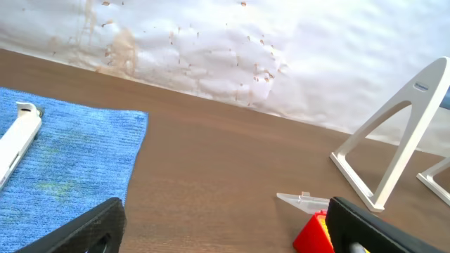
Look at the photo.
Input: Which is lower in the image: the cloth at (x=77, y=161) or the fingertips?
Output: In the image, the fingertips appear lower than the cloth at (x=77, y=161).
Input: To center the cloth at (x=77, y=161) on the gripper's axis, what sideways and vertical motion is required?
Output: Move 0.206 metres to the left and 0.104 metres down.
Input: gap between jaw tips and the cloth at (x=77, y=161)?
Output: My estimate: 0.286 metres.
